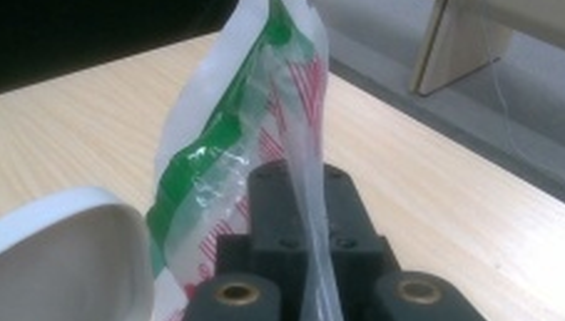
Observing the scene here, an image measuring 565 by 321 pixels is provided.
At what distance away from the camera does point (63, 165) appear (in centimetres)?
41.8

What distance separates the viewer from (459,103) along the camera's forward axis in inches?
79.36

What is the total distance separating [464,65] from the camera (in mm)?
2054

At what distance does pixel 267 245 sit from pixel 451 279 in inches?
13.26

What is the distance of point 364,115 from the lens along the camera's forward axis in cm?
54.4

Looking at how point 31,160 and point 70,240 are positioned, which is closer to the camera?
point 70,240

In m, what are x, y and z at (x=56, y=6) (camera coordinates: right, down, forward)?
(-0.266, -0.182, 0.619)

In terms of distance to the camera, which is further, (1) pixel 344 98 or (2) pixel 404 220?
(1) pixel 344 98

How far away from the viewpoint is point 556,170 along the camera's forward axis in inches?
70.02

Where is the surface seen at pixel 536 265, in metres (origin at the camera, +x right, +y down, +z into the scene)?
(0.187, 0.078, 0.414)

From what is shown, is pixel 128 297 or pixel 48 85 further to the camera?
pixel 48 85

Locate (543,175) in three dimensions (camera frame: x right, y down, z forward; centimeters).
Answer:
(81.3, 4.7, 175.0)

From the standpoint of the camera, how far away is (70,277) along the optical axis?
0.508 ft

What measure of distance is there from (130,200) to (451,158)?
0.292 m

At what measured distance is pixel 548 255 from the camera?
0.426m

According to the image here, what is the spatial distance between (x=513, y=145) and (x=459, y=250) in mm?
1584

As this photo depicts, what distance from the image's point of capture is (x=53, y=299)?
15.3cm

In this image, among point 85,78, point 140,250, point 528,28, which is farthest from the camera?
point 528,28

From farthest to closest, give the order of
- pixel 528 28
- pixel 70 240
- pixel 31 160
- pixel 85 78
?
pixel 528 28 > pixel 85 78 > pixel 31 160 > pixel 70 240

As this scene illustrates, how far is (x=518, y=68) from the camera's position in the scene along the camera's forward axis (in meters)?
2.292

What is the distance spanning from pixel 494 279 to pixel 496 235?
5.0 centimetres

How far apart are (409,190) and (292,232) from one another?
0.390 metres

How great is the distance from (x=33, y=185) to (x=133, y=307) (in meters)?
0.257
